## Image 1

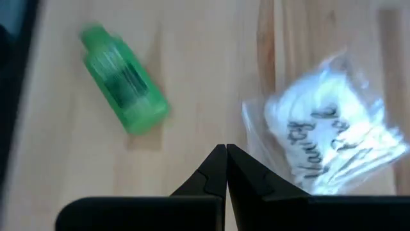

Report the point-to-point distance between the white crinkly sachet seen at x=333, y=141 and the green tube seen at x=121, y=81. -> approx. 0.160 metres
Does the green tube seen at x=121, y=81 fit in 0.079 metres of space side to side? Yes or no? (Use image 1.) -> yes
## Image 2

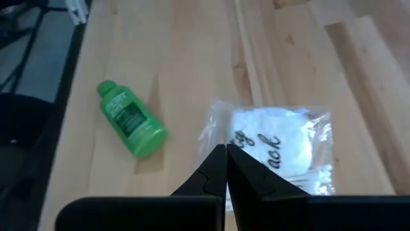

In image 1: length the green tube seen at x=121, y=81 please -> approx. 0.100 metres
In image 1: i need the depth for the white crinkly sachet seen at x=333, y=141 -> approx. 0.143 metres
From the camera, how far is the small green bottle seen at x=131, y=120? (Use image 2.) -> approx. 0.199 metres
